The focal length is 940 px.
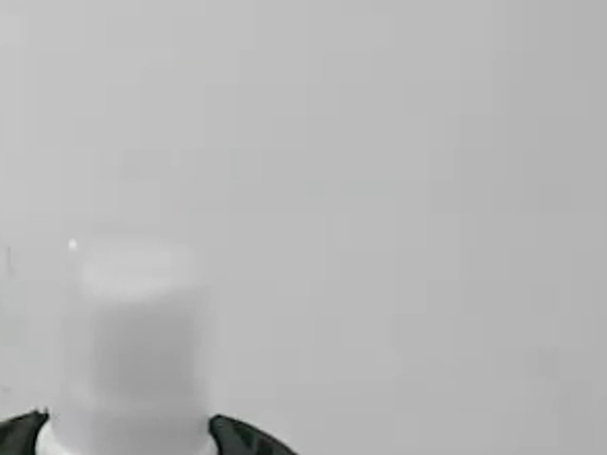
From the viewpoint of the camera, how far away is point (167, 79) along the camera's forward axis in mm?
565

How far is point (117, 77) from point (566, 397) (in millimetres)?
316

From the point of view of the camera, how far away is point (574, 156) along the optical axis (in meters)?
0.47

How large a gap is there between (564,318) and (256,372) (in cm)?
17.9

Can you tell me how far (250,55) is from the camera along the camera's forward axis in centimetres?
53.8

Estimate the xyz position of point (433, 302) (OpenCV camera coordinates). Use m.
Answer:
(0.067, 0.039, 0.508)

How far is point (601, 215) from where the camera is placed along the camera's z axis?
0.47m

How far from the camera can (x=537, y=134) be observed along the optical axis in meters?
0.47

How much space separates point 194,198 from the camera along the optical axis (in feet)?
1.86

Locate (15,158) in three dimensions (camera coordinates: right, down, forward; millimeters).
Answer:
(-199, -48, 632)

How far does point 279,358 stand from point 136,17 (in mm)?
225

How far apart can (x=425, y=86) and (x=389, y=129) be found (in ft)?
0.09

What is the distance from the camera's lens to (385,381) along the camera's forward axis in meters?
0.53

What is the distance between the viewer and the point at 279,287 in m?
0.55

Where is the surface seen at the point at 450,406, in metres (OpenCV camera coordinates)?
(0.076, 0.094, 0.512)

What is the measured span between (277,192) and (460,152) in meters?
0.11

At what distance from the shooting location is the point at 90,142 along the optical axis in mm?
599

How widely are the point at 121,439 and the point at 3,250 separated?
0.57 meters
